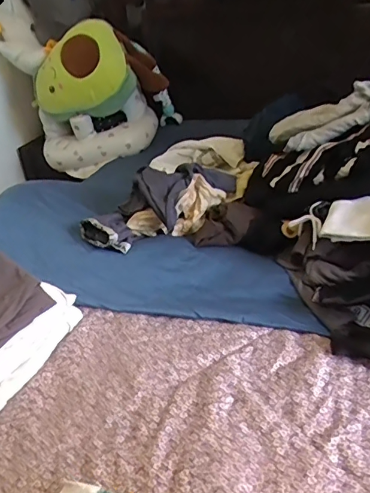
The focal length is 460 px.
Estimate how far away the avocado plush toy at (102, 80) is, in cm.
166.7
